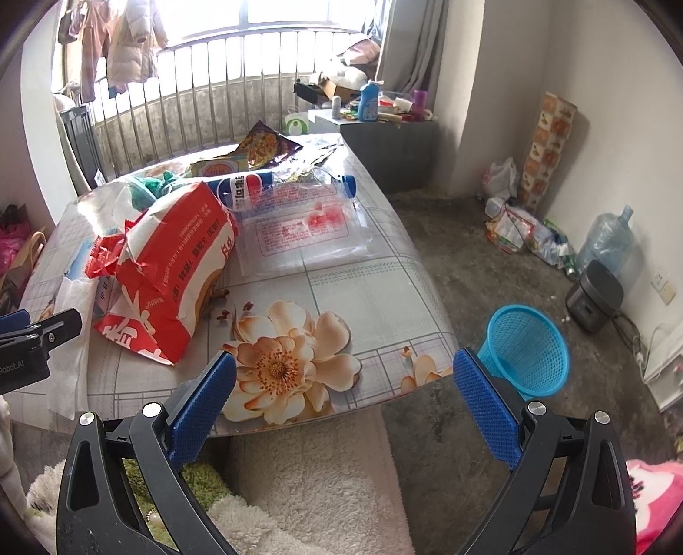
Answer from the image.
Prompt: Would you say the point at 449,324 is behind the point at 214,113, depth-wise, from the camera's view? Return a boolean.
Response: false

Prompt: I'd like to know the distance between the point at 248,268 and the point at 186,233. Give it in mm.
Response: 80

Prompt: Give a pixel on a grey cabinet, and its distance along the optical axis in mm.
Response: 383,142, 1094 millimeters

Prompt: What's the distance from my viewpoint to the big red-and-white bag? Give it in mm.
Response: 170

